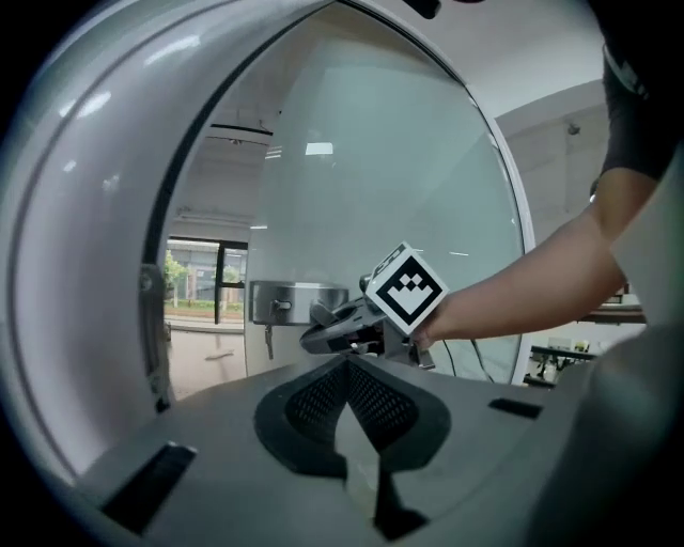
3D distance between the surface at (239, 155) and the surface at (248, 185): 0.6 metres
distance camera to the surface at (216, 301): 2.8 metres
direct distance the surface at (216, 301)–the surface at (222, 278): 0.5 metres
greater camera distance (the surface at (222, 278), the surface at (239, 155)): The surface at (222, 278)
